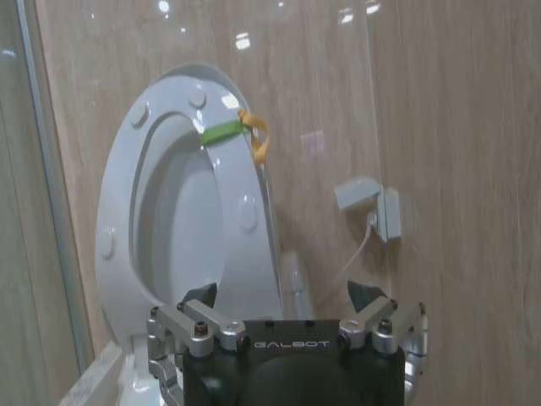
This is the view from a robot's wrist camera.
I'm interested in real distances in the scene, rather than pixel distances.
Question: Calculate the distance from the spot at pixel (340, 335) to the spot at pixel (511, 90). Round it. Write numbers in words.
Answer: Thirteen inches.

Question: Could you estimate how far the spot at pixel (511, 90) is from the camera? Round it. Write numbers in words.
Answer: Twelve inches.

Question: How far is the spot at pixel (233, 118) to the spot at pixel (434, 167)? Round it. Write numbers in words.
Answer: Fifteen inches.

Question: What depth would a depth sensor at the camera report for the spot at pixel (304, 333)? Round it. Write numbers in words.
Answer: Six inches.

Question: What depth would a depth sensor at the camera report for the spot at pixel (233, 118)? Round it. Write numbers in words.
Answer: Twenty-one inches.

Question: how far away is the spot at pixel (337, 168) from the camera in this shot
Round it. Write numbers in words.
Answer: Thirty-five inches.

